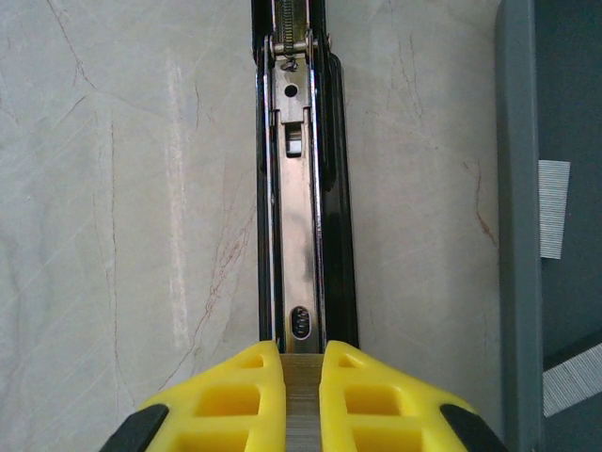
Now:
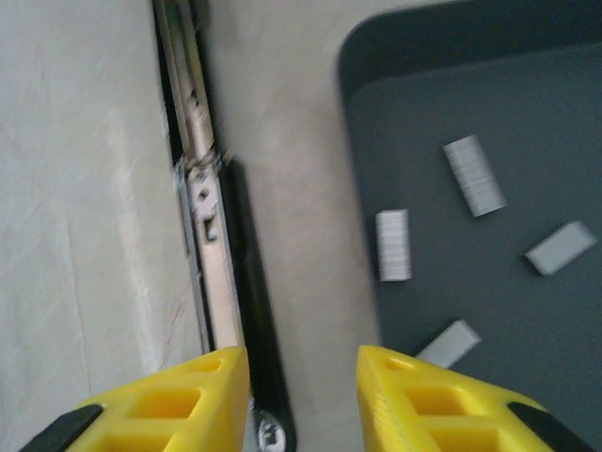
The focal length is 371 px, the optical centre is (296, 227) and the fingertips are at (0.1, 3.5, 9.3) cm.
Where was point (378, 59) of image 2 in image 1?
out of view
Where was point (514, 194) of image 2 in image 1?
out of view
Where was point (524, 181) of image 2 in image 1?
out of view
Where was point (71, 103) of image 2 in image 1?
out of view
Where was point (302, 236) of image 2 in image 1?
[409, 179]
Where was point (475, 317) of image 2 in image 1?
out of view
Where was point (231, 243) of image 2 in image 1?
[321, 163]
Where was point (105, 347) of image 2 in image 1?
[138, 283]
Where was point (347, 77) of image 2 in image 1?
out of view
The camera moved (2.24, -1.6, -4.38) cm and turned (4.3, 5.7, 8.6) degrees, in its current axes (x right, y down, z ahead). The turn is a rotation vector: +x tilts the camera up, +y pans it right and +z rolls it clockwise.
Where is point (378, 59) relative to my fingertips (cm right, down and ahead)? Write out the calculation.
In image 1: out of view, so can't triangulate
Depth ≈ 17.2 cm
Right of the camera = (x - centre x) · depth / focal length = (378 - 296) · 17.2 / 371 = 3.8 cm
Down from the camera = (y - centre y) · depth / focal length = (59 - 227) · 17.2 / 371 = -7.8 cm
From the fingertips = (right, down, depth) - fingertips = (3.8, -7.8, 17.2) - (0.1, 3.5, 9.3) = (3.7, -11.3, 7.9) cm
Would the fingertips close on that exact spot? no
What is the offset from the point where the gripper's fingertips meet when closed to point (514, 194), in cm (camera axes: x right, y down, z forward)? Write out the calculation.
In image 1: out of view, so can't triangulate
Depth ≈ 17.3 cm
Right of the camera = (x - centre x) · depth / focal length = (514 - 296) · 17.3 / 371 = 10.2 cm
Down from the camera = (y - centre y) · depth / focal length = (194 - 227) · 17.3 / 371 = -1.5 cm
From the fingertips = (right, down, depth) - fingertips = (10.2, -1.5, 17.3) - (0.1, 3.5, 9.3) = (10.1, -5.0, 8.0) cm
Would the fingertips close on that exact spot? no
